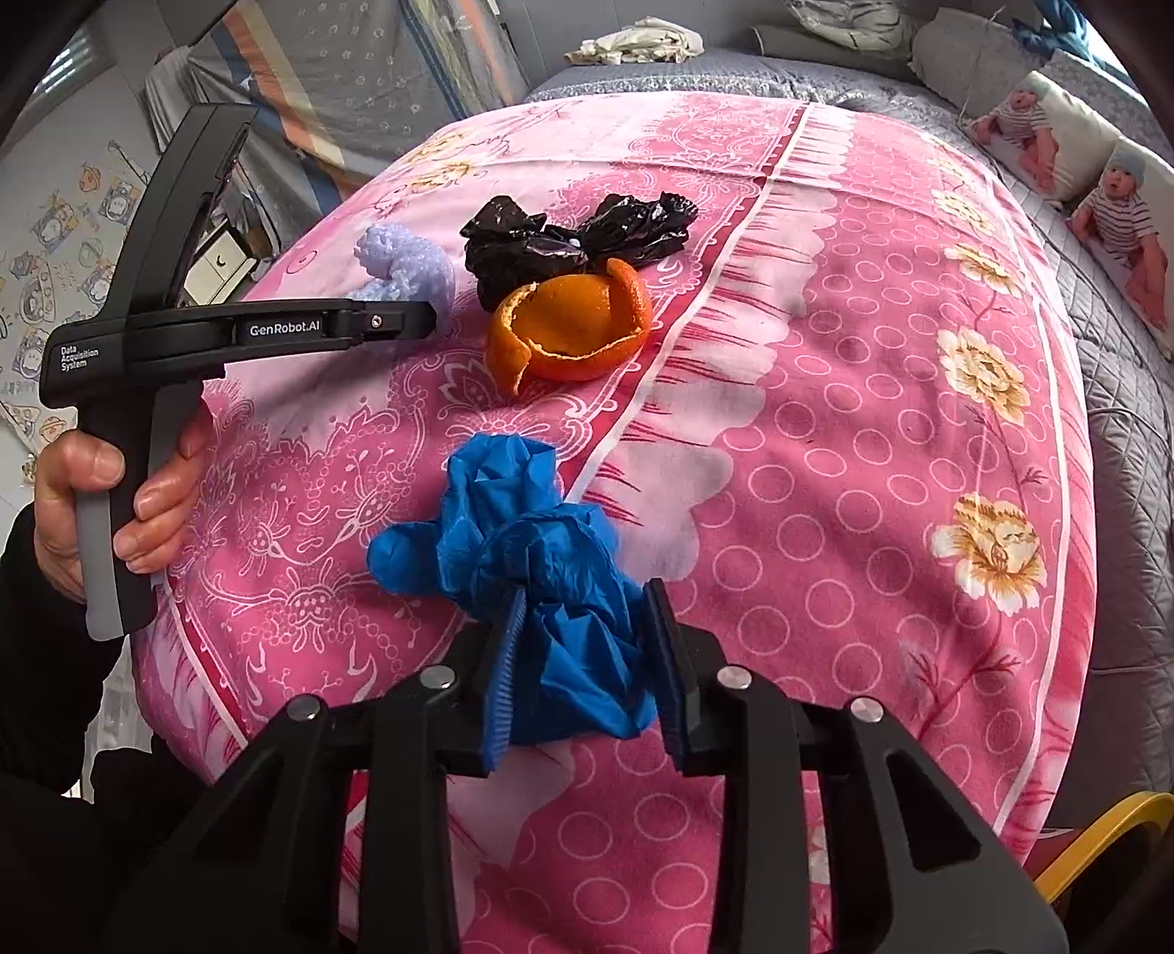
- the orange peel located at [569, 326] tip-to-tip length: 6.7 cm
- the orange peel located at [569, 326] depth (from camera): 17.0 cm
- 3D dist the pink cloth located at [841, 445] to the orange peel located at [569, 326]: 11.0 cm
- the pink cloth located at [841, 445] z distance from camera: 13.4 cm
